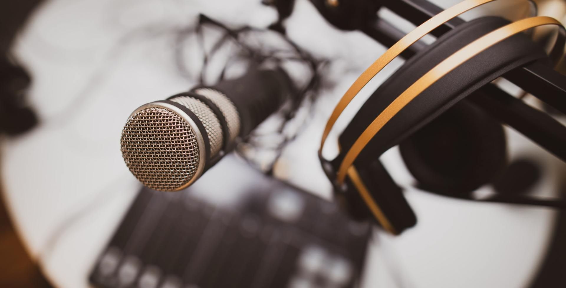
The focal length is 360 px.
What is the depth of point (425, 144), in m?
0.336
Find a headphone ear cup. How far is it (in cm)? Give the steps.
Position in the image: (457, 150)
Edges: (408, 168), (504, 133)
Span in the image = √((504 - 408)² + (168 - 133)²) = 102 px
Real span ≈ 9.2 cm
Depth = focal length · real span / span in the image = 360 · 9.2 / 102 = 32.5 cm
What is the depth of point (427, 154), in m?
0.340
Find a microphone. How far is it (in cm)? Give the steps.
Position in the image: (198, 126)
Edges: (127, 166), (289, 77)
Span in the image = √((289 - 127)² + (166 - 77)²) = 185 px
Real span ≈ 12.4 cm
Depth = focal length · real span / span in the image = 360 · 12.4 / 185 = 24.1 cm
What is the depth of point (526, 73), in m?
0.243
